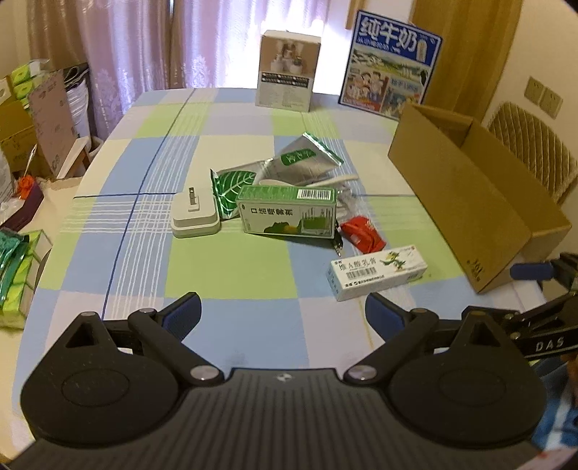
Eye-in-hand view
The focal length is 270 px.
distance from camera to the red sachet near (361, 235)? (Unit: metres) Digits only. 0.331
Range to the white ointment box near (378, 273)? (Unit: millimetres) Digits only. 285
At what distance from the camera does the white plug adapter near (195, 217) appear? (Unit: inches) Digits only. 12.2
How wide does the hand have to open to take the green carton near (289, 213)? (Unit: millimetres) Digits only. 63
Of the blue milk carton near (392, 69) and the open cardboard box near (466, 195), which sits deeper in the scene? blue milk carton
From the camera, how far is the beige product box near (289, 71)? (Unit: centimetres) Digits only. 51.9
